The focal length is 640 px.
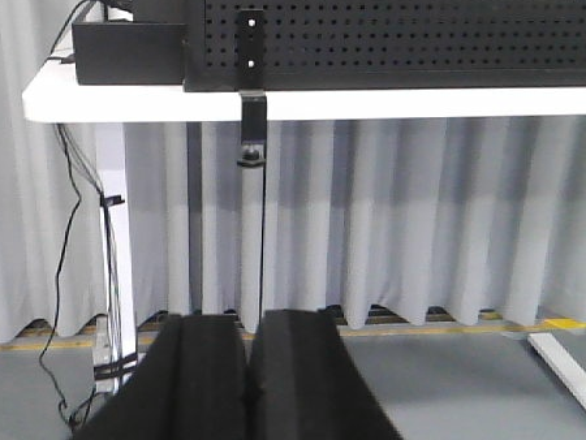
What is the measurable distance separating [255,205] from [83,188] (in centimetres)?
42.0

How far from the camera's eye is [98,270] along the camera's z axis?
5.410ft

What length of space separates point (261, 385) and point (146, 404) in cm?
1.6

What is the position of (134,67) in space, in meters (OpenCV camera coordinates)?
(-0.188, -0.182, 0.746)

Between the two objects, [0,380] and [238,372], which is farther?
[0,380]

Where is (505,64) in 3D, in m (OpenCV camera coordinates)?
(0.257, -0.189, 0.793)

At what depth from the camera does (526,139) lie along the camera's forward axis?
1633mm

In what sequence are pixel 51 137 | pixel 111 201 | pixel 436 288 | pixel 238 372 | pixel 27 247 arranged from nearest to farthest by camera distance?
pixel 238 372, pixel 111 201, pixel 51 137, pixel 27 247, pixel 436 288

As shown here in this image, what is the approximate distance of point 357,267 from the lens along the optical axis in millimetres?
1682

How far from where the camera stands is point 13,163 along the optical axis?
1.485 metres

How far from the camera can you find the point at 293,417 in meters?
0.084

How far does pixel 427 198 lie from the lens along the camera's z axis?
1637 mm

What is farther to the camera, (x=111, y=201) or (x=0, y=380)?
(x=0, y=380)

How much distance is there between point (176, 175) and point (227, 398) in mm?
1441

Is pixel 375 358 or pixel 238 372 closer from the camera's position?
pixel 238 372

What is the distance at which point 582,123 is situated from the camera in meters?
1.652

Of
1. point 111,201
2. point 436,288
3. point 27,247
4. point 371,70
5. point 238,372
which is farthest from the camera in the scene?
point 436,288

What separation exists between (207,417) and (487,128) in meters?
1.579

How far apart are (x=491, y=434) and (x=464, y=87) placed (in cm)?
96.1

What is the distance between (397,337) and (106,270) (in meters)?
0.965

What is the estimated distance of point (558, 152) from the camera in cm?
162.8

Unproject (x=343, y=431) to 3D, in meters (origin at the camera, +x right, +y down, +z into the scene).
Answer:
(0.006, 0.026, 0.082)

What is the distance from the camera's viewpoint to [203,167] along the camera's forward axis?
1496 mm
